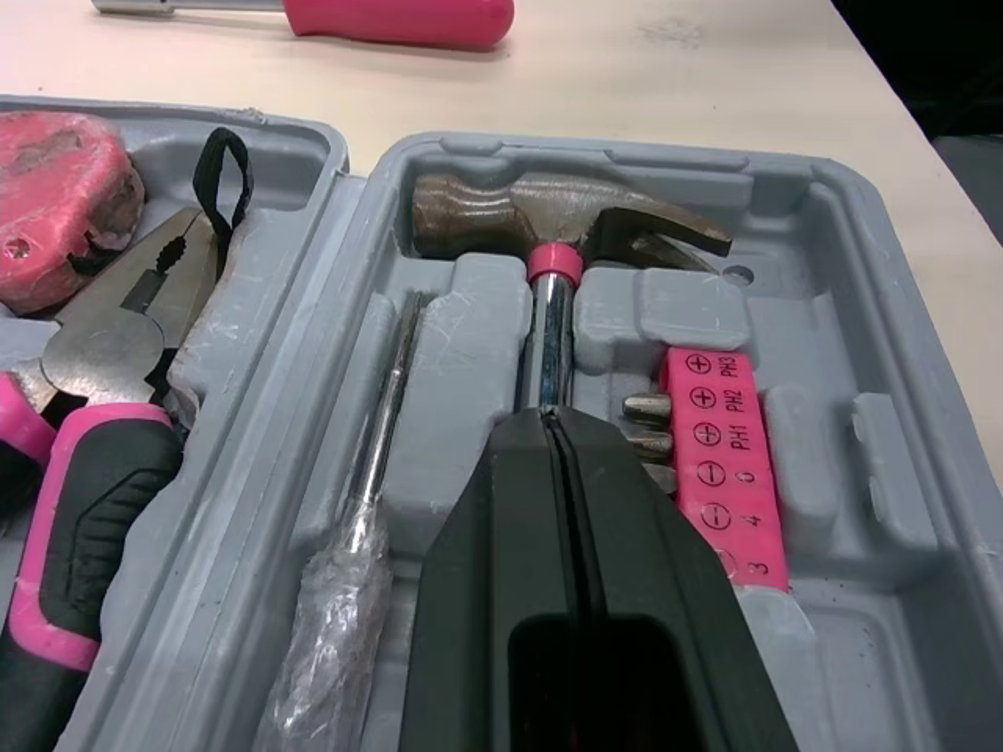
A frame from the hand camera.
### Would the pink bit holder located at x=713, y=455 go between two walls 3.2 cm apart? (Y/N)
Y.

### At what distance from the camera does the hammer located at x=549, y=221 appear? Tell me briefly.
About 14.0 cm from the camera.

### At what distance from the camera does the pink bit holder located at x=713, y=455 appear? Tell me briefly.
10.4 cm.

